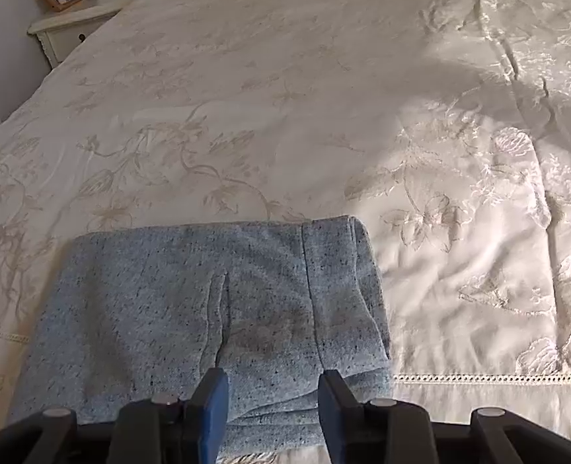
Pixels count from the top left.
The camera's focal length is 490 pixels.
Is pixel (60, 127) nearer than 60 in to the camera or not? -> Yes
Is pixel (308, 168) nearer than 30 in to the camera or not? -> Yes
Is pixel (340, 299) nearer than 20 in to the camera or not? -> Yes
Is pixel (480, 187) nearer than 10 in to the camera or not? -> No
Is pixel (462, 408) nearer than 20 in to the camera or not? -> Yes
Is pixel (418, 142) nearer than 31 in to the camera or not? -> Yes
